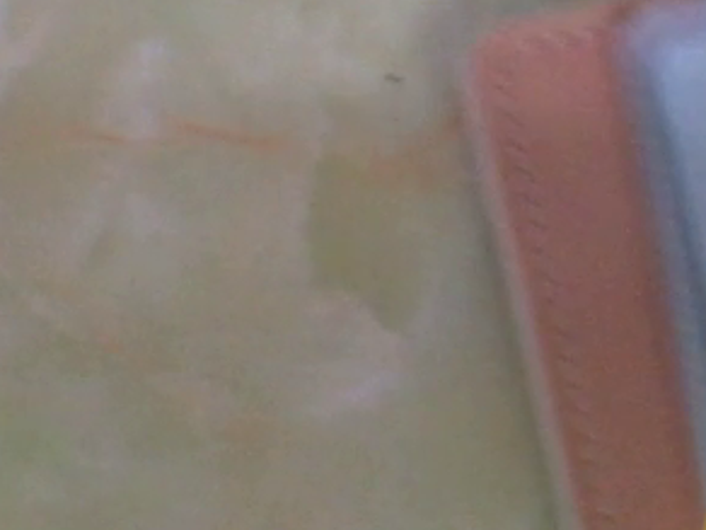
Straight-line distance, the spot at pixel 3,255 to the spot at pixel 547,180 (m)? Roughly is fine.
0.06
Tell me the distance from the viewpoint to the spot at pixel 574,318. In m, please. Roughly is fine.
0.11
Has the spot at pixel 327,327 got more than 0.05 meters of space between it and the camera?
yes
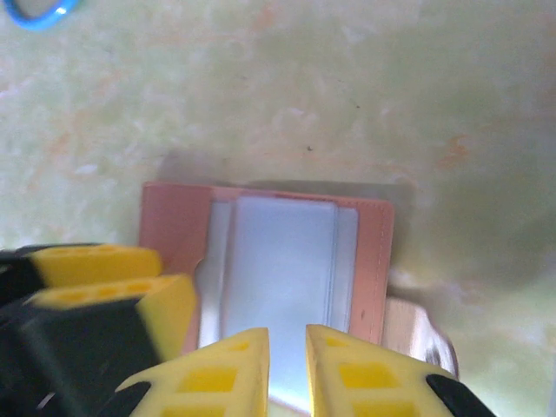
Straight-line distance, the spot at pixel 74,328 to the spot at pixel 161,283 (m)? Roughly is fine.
0.04
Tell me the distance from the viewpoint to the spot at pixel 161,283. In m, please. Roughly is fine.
0.15
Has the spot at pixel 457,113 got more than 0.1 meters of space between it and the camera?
yes
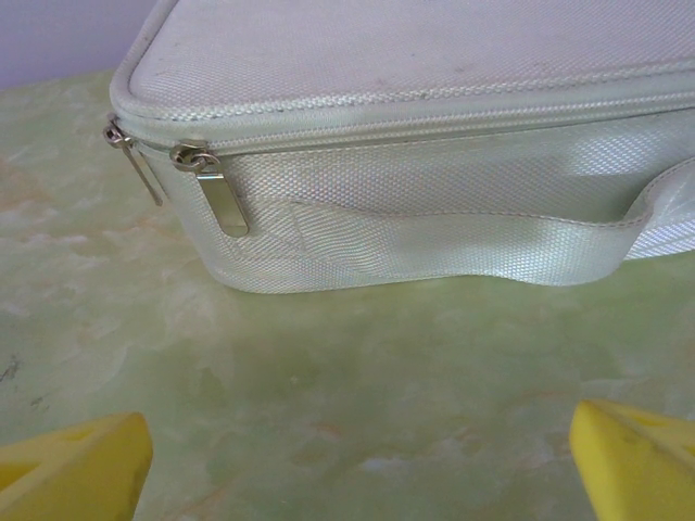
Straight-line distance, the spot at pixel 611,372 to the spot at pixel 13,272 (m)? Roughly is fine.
0.28
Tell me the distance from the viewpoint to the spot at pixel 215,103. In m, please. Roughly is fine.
0.12
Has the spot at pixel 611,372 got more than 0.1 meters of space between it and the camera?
yes
